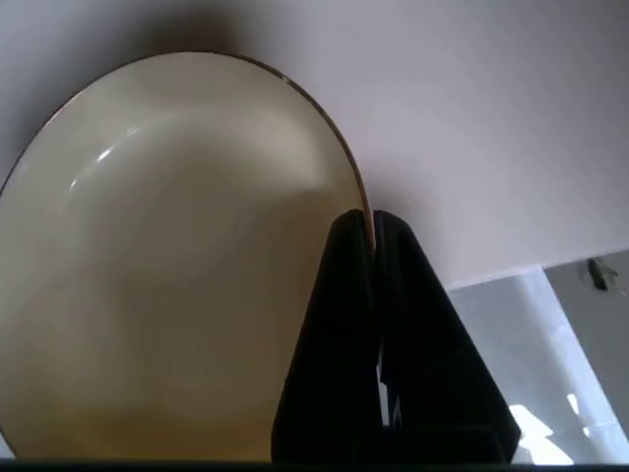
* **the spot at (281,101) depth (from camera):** 165 millimetres
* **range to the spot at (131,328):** 188 millimetres
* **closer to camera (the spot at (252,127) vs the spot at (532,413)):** The spot at (252,127)
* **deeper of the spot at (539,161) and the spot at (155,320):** The spot at (155,320)
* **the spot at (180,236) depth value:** 192 millimetres
